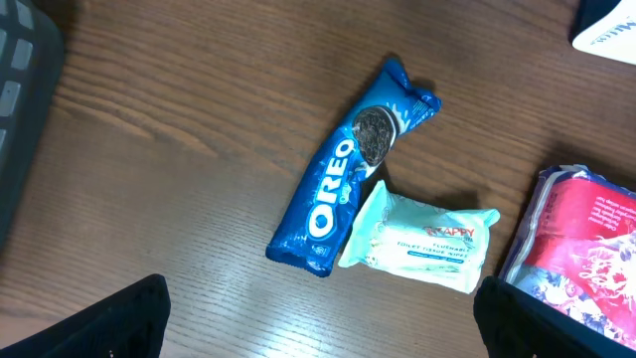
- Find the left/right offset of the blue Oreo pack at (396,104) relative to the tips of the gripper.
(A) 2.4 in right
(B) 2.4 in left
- A
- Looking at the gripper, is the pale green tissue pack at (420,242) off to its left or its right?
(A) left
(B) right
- B
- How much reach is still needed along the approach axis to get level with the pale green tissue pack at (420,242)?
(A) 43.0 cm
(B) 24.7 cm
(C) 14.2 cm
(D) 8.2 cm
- C
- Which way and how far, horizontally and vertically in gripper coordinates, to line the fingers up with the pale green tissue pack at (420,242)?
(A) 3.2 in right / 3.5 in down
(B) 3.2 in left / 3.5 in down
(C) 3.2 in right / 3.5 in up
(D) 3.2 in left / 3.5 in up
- A
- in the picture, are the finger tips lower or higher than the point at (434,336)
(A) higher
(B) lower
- A
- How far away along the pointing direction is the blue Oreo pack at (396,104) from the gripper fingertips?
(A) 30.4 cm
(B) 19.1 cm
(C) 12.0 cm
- B
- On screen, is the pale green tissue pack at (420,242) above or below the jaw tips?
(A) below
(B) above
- B
